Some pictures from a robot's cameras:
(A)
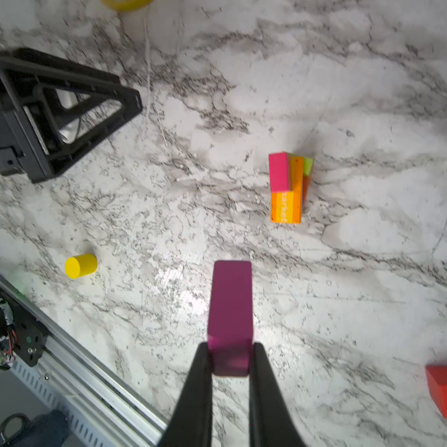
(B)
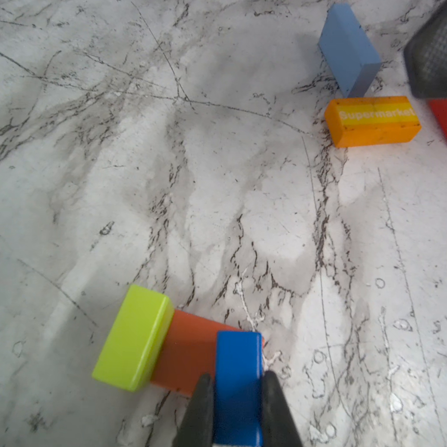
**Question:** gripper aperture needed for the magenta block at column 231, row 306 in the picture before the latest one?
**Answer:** 1.5 centimeters

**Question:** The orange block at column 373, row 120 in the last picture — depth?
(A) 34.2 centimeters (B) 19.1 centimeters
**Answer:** B

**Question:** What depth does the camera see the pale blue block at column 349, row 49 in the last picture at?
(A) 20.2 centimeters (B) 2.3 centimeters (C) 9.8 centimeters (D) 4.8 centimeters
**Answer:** A

